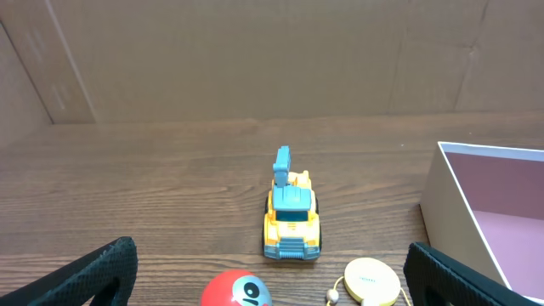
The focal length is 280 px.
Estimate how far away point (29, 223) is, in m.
0.355
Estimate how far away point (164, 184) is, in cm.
41.9
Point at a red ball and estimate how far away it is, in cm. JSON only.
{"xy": [238, 291], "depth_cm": 20.3}
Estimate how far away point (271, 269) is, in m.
0.284
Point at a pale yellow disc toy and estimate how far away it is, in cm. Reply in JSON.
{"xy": [366, 279], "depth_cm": 26.0}
